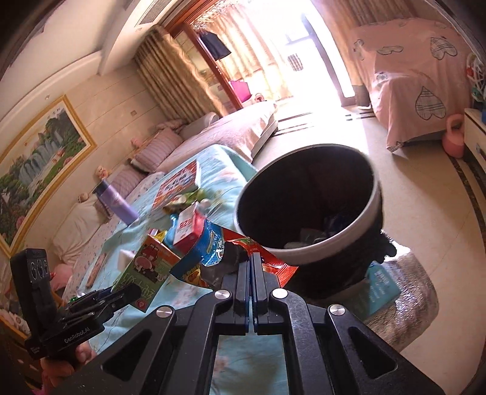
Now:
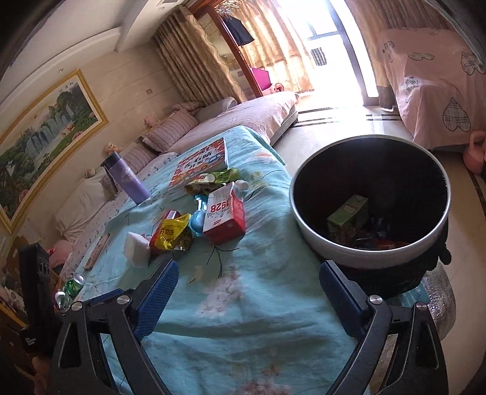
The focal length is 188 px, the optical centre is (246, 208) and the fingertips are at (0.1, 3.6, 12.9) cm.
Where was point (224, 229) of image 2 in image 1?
[188, 241]
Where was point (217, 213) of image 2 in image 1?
[184, 228]
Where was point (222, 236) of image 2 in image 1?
[187, 247]
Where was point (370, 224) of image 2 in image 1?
[323, 223]
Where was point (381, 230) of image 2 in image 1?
[333, 229]
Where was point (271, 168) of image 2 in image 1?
[230, 186]
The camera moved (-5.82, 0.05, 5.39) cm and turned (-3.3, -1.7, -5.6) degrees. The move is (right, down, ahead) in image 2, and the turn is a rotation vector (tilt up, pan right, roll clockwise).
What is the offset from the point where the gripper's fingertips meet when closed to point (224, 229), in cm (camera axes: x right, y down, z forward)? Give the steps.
Same point in image 1: (188, 241)
Lens distortion: too large to triangulate
Estimated depth ~ 23.2 cm
Right of the camera = (x - centre x) * depth / focal length = (224 - 246) * 23.2 / 188 = -2.7 cm
Down from the camera = (y - centre y) * depth / focal length = (229 - 208) * 23.2 / 188 = 2.6 cm
Offset = (right, down, depth) - fingertips = (-2.7, 2.6, 23.2) - (0.1, 3.6, 12.9) = (-2.8, -1.0, 10.3) cm
Between the fingers? no
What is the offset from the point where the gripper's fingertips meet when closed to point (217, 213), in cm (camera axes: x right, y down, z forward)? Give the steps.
Same point in image 1: (184, 228)
Lens distortion: too large to triangulate
Estimated depth ~ 25.3 cm
Right of the camera = (x - centre x) * depth / focal length = (217 - 246) * 25.3 / 188 = -3.9 cm
Down from the camera = (y - centre y) * depth / focal length = (213 - 208) * 25.3 / 188 = 0.7 cm
Offset = (right, down, depth) - fingertips = (-3.9, 0.7, 25.3) - (0.1, 3.6, 12.9) = (-4.0, -2.9, 12.4) cm
Between the fingers? no
